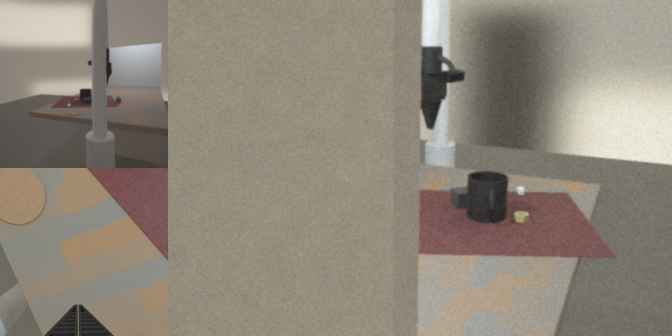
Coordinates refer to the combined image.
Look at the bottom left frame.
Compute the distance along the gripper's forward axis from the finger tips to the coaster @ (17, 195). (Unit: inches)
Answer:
5 inches
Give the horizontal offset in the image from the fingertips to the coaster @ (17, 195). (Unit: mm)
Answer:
left: 94 millimeters
